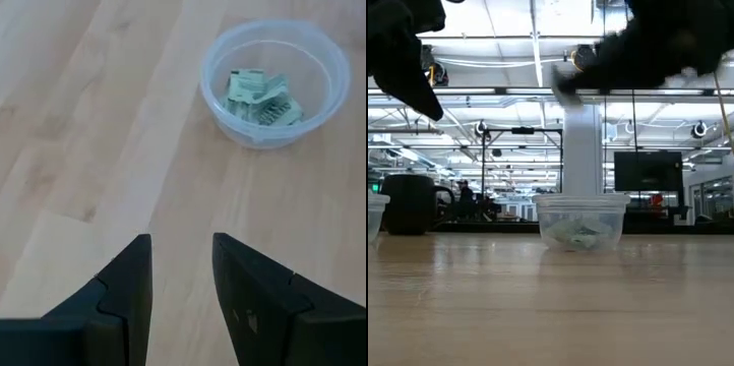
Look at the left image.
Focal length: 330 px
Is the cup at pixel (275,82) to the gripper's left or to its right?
right

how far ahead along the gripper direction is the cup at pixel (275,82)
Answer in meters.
0.204 metres

